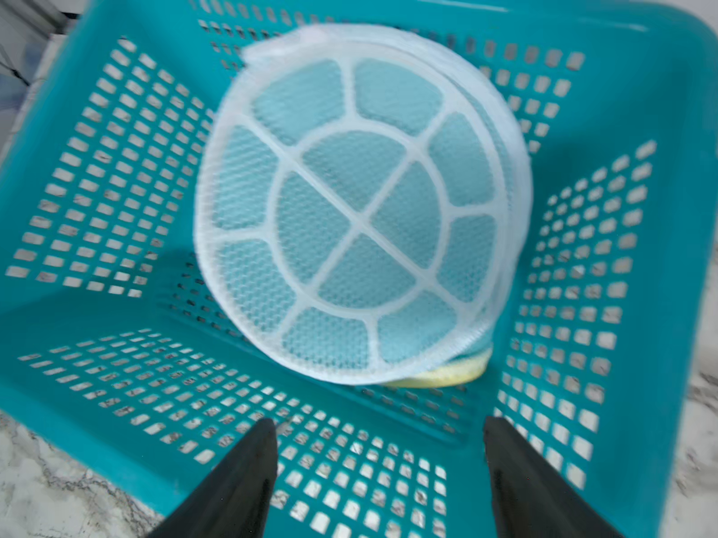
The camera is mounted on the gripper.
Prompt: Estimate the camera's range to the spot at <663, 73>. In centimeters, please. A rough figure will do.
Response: 13 centimeters.

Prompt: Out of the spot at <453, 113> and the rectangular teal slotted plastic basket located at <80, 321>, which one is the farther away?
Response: The rectangular teal slotted plastic basket located at <80, 321>.

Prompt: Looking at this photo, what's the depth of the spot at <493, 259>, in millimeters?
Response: 158 millimeters.

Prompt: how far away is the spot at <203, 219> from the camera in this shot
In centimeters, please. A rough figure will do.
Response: 15 centimeters.

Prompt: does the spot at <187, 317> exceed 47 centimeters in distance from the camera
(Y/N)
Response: N.

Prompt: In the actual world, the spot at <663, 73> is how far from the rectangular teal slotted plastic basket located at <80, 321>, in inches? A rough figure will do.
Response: 14 inches.

